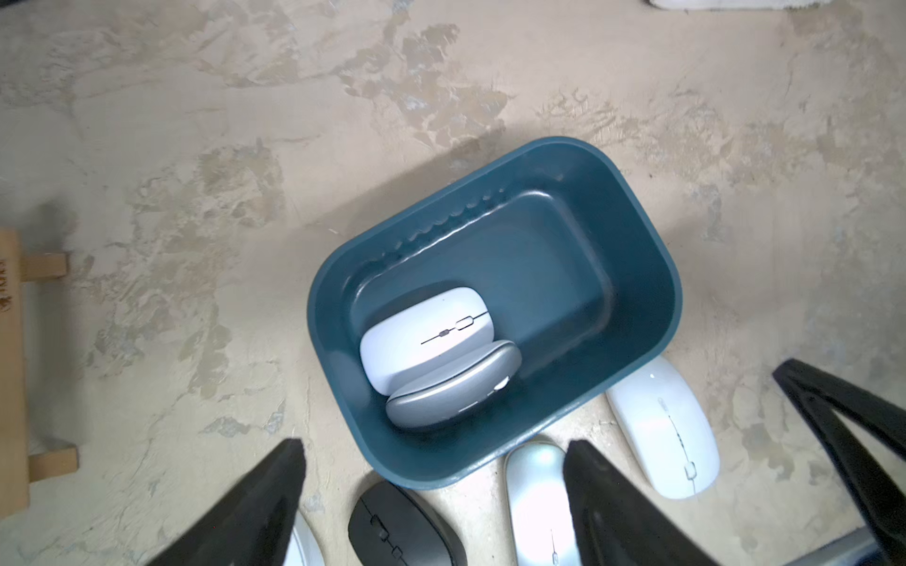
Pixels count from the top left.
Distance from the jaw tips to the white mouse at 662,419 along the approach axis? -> Around 4 in to go.
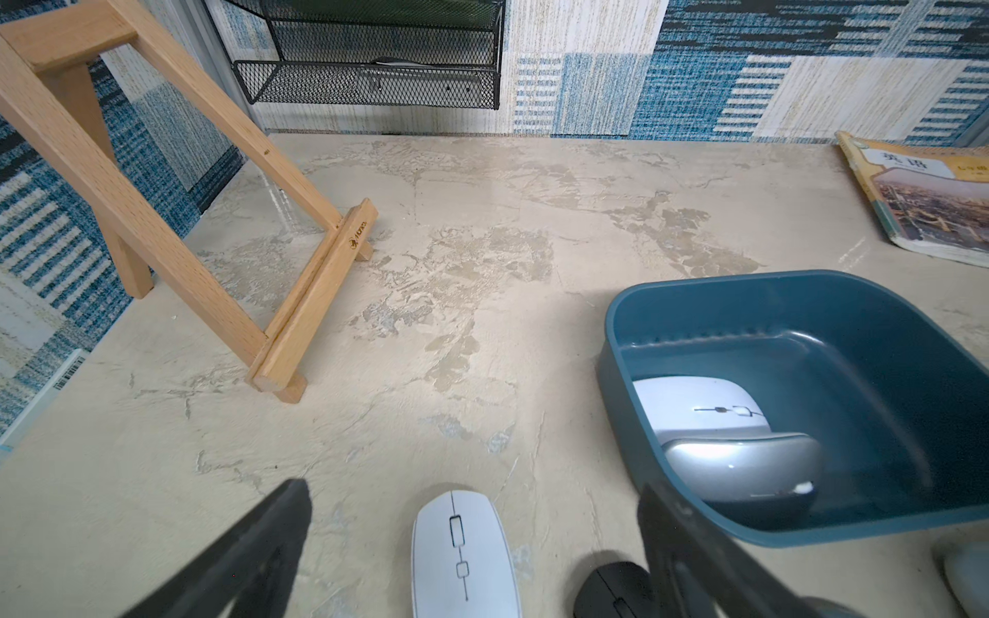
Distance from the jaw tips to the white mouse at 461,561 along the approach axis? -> Around 2 in to go.
